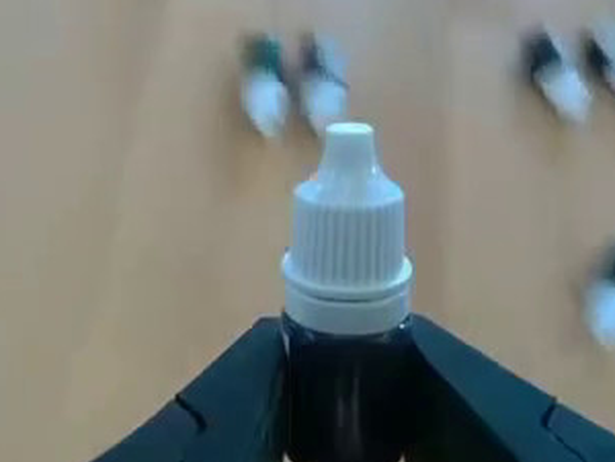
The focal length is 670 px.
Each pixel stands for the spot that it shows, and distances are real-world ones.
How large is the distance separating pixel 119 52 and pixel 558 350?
0.771ft

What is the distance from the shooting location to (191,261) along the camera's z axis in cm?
26.9

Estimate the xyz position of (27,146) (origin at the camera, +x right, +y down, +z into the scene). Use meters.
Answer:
(-0.119, -0.036, 0.273)

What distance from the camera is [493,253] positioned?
0.30m

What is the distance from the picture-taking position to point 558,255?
309mm

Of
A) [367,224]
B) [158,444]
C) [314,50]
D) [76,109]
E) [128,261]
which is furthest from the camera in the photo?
[314,50]

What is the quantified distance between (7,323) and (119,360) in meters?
0.04

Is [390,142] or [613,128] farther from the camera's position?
[613,128]

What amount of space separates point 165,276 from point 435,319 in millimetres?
114

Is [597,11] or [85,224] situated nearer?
[85,224]

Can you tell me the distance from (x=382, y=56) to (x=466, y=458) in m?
0.28

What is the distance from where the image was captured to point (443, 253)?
0.30m

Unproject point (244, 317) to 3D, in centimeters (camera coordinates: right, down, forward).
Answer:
(-2.5, 3.4, 26.5)

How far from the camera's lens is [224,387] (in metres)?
0.08

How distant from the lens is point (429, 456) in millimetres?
86

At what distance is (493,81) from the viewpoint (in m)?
0.34

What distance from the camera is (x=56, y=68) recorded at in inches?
11.47

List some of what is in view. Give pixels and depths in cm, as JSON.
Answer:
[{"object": "dark bottle", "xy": [345, 335], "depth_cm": 9.1}]
